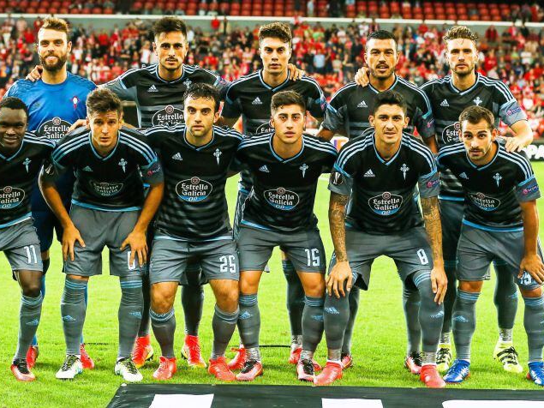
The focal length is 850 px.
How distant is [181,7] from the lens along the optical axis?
35.9m

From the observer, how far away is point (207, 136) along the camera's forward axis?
6.17 m

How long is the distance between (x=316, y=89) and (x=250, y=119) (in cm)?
60

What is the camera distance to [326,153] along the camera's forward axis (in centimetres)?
623

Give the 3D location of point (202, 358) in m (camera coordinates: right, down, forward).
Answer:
(-0.55, 1.23, 6.71)

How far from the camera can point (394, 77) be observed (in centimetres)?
690

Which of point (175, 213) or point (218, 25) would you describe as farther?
point (218, 25)

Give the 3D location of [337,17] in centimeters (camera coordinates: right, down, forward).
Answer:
(273, -782, 3564)

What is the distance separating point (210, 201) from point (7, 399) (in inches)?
77.2

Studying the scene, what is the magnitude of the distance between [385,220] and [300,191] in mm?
671

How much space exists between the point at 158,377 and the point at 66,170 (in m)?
1.66

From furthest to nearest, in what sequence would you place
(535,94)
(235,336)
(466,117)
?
(535,94) > (235,336) > (466,117)

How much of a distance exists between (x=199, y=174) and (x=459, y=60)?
2311 millimetres

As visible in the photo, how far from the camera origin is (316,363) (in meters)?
6.42

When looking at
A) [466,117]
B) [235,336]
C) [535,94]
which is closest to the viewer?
[466,117]

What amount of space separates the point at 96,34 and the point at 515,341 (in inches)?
1166

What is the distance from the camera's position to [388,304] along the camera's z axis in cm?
895

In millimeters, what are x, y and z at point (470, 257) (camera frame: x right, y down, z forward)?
(1481, 399, 6350)

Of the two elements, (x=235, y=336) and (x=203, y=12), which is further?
(x=203, y=12)

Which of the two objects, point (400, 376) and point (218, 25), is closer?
point (400, 376)

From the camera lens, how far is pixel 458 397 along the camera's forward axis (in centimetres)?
562

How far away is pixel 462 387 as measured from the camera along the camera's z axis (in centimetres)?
599

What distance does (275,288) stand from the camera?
31.8 feet
